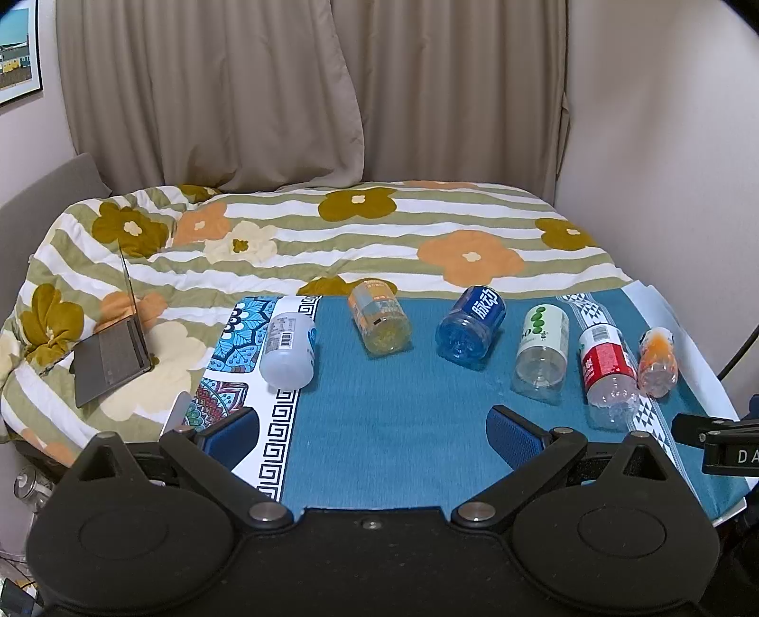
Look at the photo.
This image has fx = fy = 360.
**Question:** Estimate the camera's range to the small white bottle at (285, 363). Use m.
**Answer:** 0.358 m.

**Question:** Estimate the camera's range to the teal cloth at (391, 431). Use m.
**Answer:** 0.349 m.

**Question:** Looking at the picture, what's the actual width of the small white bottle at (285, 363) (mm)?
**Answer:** 55 mm.

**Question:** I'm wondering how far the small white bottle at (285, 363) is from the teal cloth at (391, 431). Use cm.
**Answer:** 12.9 cm.

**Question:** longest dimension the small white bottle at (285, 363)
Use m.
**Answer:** 0.087 m.

